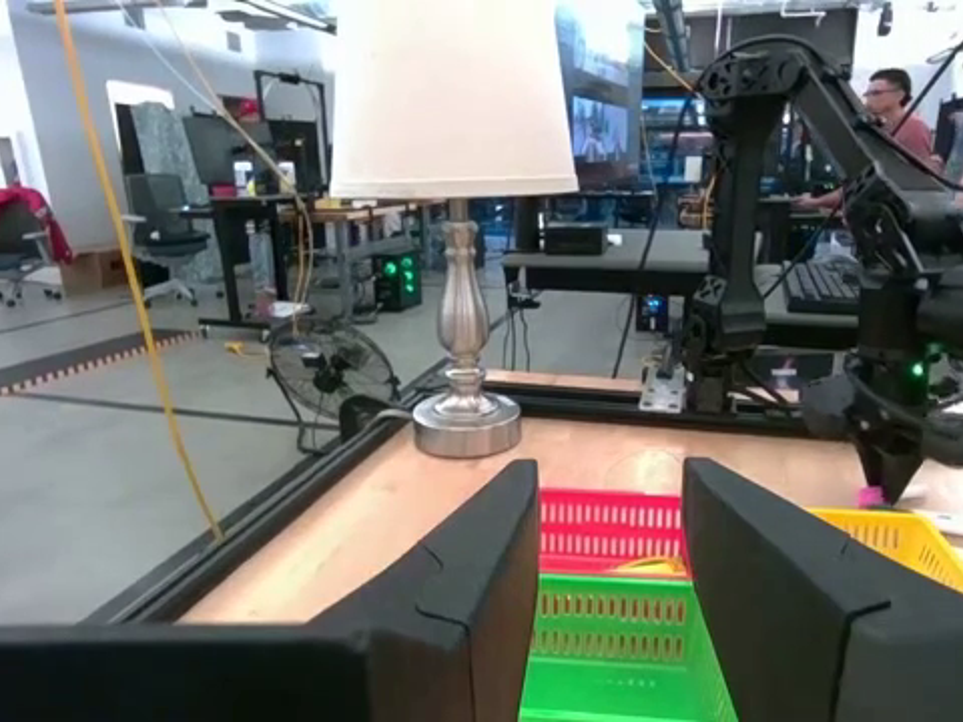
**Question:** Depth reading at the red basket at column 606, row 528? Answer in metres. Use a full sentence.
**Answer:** Measured from the camera, the red basket at column 606, row 528 is 0.535 m away.

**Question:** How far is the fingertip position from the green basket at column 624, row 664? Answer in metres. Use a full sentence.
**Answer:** From the fingertips, the distance to the green basket at column 624, row 664 comes to 0.348 m.

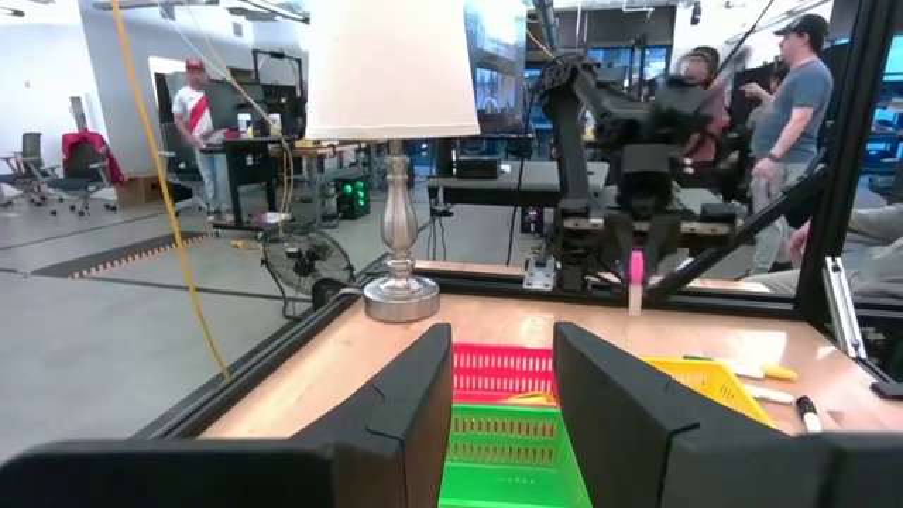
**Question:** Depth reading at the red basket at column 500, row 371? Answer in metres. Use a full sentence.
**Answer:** Measured from the camera, the red basket at column 500, row 371 is 0.535 m away.

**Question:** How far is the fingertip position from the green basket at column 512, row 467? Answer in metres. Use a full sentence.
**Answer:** From the fingertips, the distance to the green basket at column 512, row 467 comes to 0.348 m.

